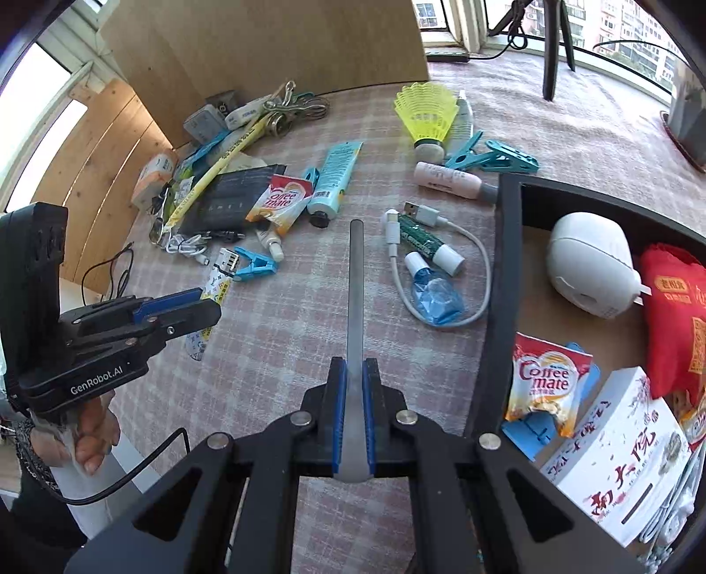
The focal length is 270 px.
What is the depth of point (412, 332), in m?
0.18
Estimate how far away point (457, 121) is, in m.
0.21
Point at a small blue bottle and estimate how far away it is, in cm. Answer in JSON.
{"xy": [435, 297], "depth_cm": 16.7}
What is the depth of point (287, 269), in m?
0.23
